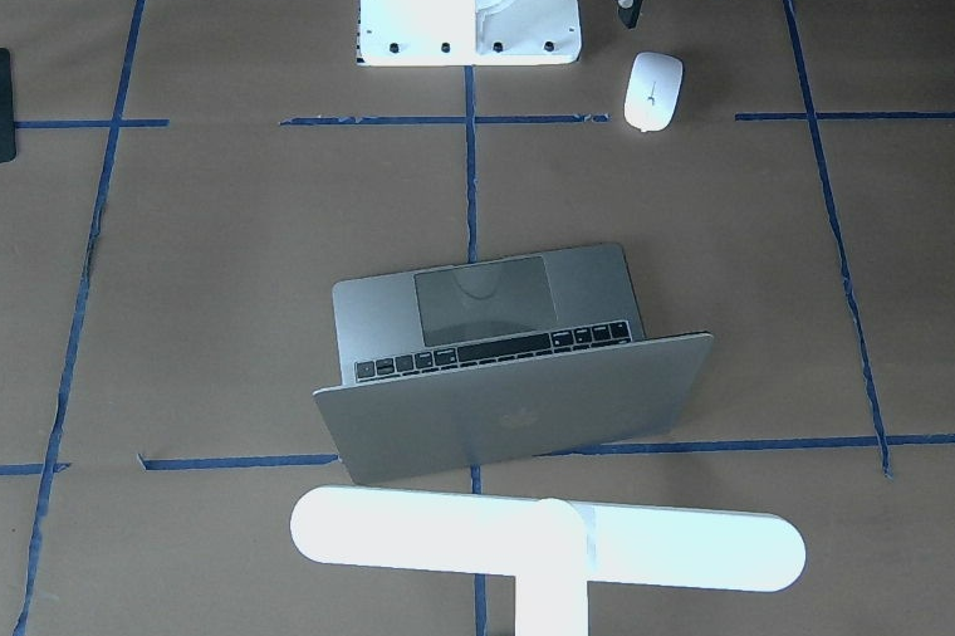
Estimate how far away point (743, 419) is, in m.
0.860
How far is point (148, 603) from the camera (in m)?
0.767
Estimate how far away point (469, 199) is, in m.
0.957
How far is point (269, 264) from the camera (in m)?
0.916
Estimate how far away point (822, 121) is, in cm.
101.8
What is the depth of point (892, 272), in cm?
94.2
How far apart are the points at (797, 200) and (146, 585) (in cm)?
76.9
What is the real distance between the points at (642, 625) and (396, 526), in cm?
38.9
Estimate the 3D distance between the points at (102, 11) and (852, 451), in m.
0.988
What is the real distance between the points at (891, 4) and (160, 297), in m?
0.948
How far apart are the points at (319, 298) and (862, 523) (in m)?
0.579
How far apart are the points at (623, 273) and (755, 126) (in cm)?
26.4
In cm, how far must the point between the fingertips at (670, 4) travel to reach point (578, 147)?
23.8
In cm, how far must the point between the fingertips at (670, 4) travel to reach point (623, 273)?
26.9
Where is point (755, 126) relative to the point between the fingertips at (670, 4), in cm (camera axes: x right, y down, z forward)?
13.7, 4.7, 23.9
